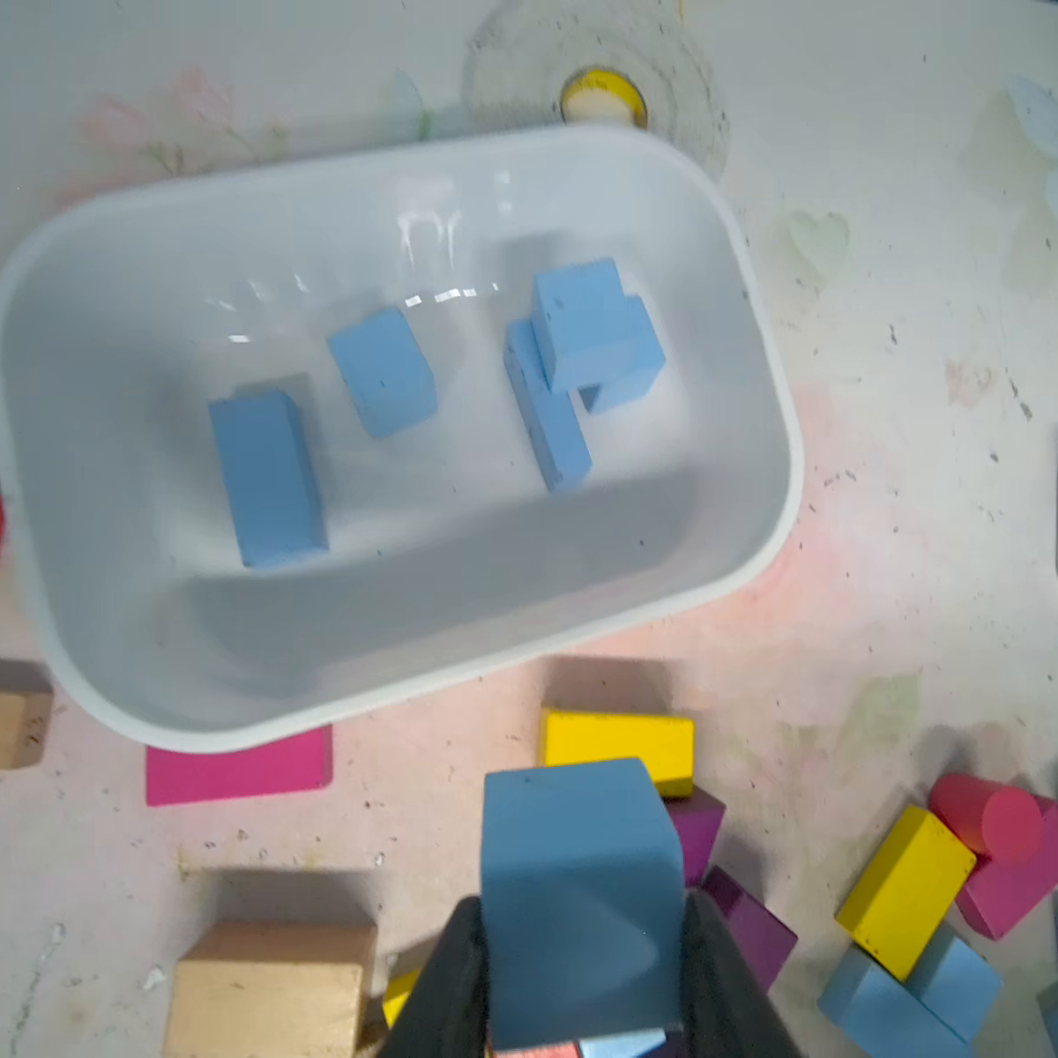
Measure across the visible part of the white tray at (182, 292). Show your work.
True size ≈ 24.4 cm
Edges: (9, 518), (762, 309)
Apparent size = sqrt((762 - 9)^2 + (518 - 309)^2) = 781 px
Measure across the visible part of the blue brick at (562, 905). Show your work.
True size ≈ 2.8 cm
Edges: (482, 911), (684, 896)
Apparent size = sqrt((684 - 482)^2 + (911 - 896)^2) = 203 px
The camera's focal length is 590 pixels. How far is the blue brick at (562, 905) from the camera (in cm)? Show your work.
Distance = focal length * true size / apparent size = 590 * 2.8 / 203 = 8.1 cm
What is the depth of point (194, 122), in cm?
24.6
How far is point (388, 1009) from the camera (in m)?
0.215
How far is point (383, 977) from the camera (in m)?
0.226
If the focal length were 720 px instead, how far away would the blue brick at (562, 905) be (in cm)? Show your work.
Distance = focal length * true size / apparent size = 720 * 2.8 / 203 = 9.9 cm
